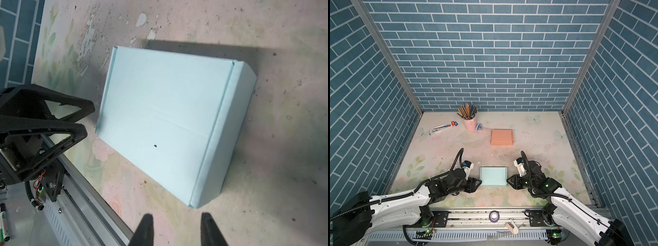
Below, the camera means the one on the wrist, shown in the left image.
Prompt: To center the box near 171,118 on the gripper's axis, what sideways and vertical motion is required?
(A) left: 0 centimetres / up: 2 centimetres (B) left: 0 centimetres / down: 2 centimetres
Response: A

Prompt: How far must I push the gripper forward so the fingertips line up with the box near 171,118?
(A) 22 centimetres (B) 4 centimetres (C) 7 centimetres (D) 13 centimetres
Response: C

